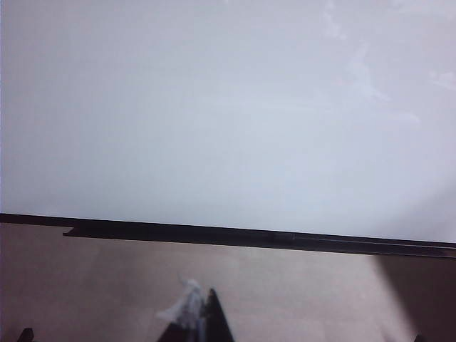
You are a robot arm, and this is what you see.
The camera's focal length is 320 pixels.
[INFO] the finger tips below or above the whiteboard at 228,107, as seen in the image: below
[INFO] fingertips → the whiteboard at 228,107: 14.0 in
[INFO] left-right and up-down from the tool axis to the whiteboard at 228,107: left: 0.1 in, down: 2.1 in
